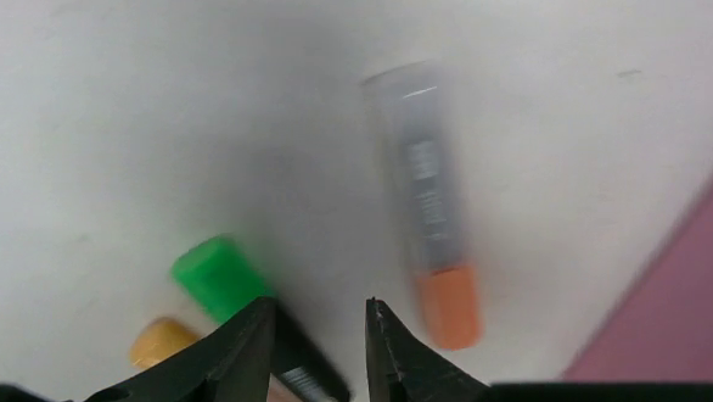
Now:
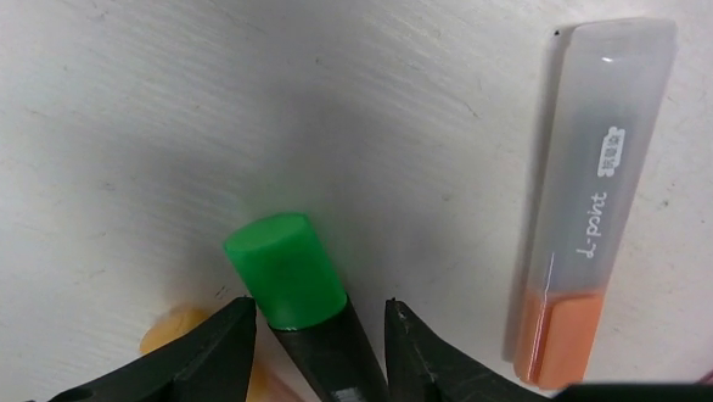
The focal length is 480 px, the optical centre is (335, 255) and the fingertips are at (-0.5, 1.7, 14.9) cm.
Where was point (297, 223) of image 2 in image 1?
[223, 245]
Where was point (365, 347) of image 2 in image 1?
[297, 334]
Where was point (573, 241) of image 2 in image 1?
[421, 231]
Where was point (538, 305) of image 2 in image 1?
[423, 281]
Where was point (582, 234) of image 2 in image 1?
[424, 224]
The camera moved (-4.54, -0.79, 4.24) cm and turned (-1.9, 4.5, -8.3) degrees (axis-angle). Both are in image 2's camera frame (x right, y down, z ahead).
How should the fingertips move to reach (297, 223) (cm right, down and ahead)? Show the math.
Match in image 1: (223, 245)
Lens distortion: small
With the camera's turn undone = (223, 245) rotated by (1.9, -4.5, 8.3) degrees = (186, 209)
Shift in x = 186 - 297 = -111 px
Pixels from centre = 186 - 335 = -149 px
Depth = (focal length * move right - pixels from centre * move ahead) / shift = (480 * (-4.54) - (-149) * 4.24) / (-111) = (-2179.2 - (-631.76)) / (-111) = -1547.44 / (-111) = 13.9 cm
Right of the camera = (x - centre x) * depth / focal length = (297 - 335) * 13.9 / 480 = -1.1 cm
Down from the camera = (y - centre y) * depth / focal length = (223 - 255) * 13.9 / 480 = -0.9 cm
Offset = (right, down, depth) - fingertips = (-1.1, -0.9, 13.9) - (-0.5, 1.7, 14.9) = (-0.6, -2.6, -1.0) cm
Between the fingers? no
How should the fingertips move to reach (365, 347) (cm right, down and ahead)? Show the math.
Match in image 1: (297, 334)
Lens distortion: small
With the camera's turn undone = (297, 334) rotated by (1.9, -4.5, 8.3) degrees = (249, 309)
Shift in x = 249 - 365 = -116 px
Pixels from centre = 249 - 335 = -86 px
Depth = (focal length * move right - pixels from centre * move ahead) / shift = (480 * (-4.54) - (-86) * 4.24) / (-116) = (-2179.2 - (-364.64)) / (-116) = -1814.56 / (-116) = 15.6 cm
Right of the camera = (x - centre x) * depth / focal length = (365 - 335) * 15.6 / 480 = 1.0 cm
Down from the camera = (y - centre y) * depth / focal length = (347 - 255) * 15.6 / 480 = 3.0 cm
Offset = (right, down, depth) - fingertips = (1.0, 3.0, 15.6) - (-0.5, 1.7, 14.9) = (1.5, 1.3, 0.7) cm
Between the fingers? maybe
